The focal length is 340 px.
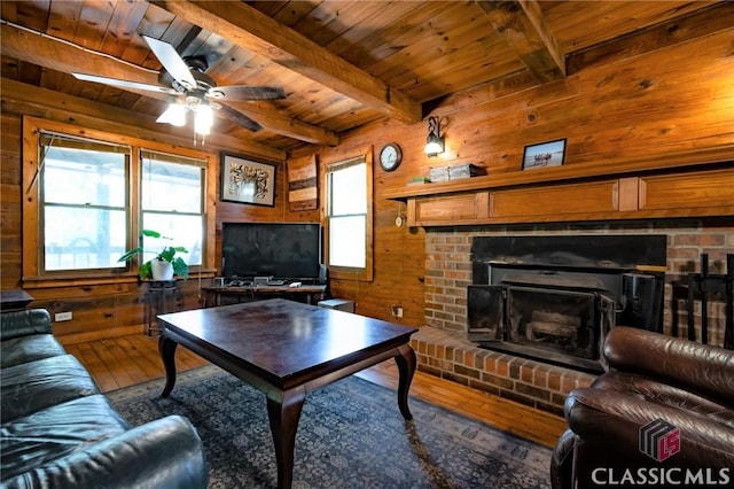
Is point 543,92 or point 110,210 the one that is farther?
point 110,210

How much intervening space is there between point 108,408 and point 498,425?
1.89 m

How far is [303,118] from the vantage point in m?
3.77

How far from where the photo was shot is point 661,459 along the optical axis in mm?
843

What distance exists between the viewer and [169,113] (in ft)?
8.13

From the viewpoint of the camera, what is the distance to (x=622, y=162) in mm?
2010

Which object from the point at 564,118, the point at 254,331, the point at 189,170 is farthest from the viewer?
the point at 189,170

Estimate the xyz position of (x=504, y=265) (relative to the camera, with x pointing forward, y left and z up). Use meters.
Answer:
(2.70, -1.09, -0.17)

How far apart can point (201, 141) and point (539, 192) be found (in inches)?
148

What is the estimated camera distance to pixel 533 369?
2186mm

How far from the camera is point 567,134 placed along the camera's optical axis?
2.51m

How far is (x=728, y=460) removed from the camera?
76 centimetres

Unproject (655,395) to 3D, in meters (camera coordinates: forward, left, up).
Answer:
(1.38, -1.17, -0.61)

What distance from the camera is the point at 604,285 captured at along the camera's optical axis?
7.36 ft

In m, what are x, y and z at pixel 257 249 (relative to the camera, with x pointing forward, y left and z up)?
(4.13, 1.33, -0.06)

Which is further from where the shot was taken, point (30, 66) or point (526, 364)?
point (30, 66)

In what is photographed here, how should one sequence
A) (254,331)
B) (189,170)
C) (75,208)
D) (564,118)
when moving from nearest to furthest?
(254,331) → (564,118) → (75,208) → (189,170)

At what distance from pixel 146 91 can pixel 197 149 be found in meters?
1.70

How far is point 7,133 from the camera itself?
301cm

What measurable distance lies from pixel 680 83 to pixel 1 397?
381 centimetres

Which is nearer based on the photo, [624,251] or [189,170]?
[624,251]

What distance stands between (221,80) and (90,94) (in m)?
1.45

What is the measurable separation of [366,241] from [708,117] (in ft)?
9.32
